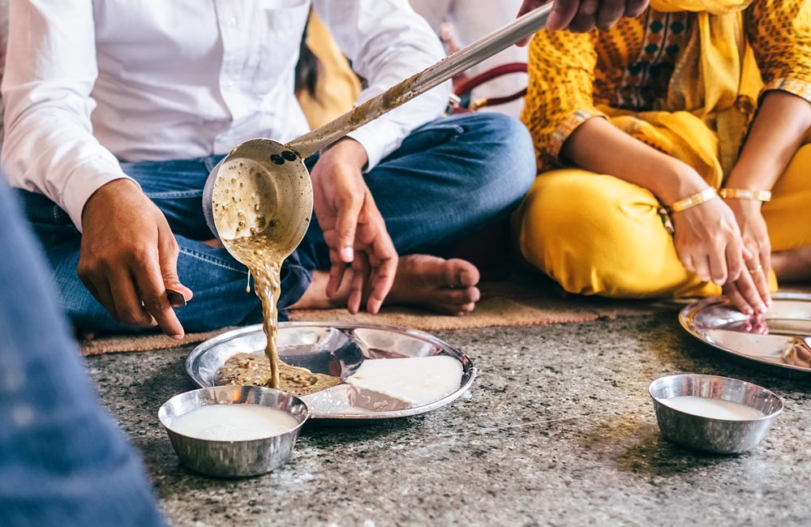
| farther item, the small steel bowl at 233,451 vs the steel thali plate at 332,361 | The steel thali plate. |
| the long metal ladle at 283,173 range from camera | 1.19 meters. |
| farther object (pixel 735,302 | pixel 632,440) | Pixel 735,302. |
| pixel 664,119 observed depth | 1.62 meters. |
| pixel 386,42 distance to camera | 1.57 meters. |
